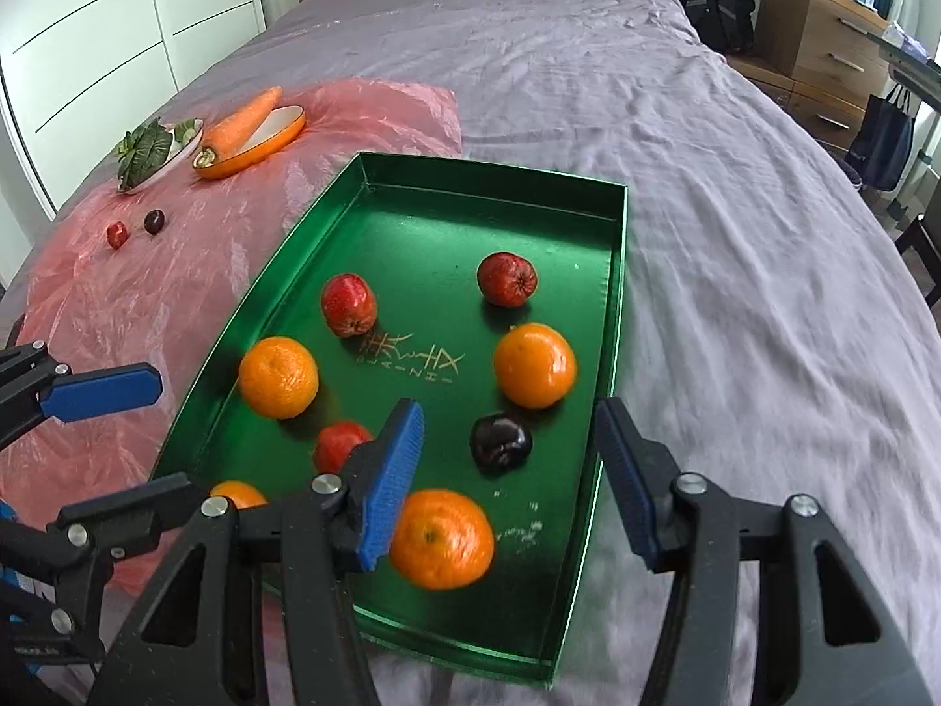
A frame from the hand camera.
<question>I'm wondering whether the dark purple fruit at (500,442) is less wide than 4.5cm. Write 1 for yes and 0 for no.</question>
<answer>1</answer>
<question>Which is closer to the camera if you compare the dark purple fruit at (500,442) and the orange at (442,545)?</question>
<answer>The orange</answer>
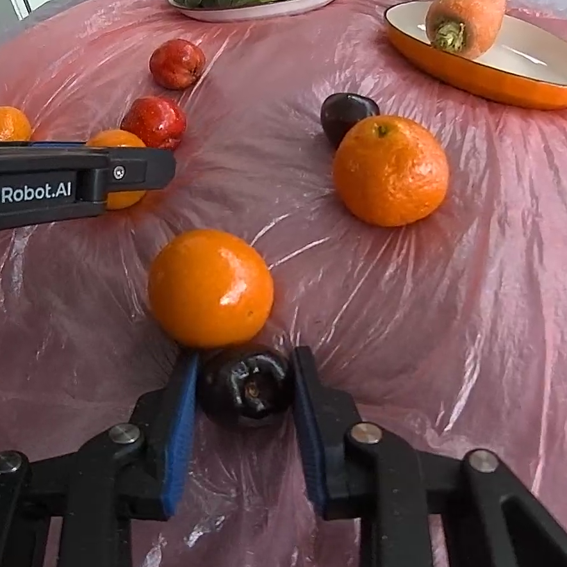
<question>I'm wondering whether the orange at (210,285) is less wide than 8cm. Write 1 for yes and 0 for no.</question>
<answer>1</answer>
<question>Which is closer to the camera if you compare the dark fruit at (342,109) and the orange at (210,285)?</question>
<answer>The orange</answer>
